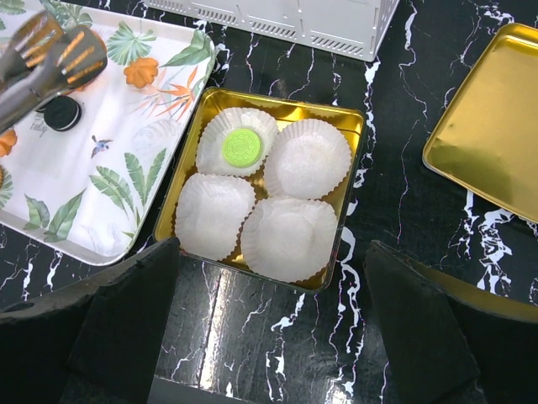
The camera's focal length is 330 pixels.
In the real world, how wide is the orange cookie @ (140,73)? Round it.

4 cm.

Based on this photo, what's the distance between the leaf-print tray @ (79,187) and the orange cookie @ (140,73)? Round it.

16 cm.

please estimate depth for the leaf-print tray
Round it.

40 cm.

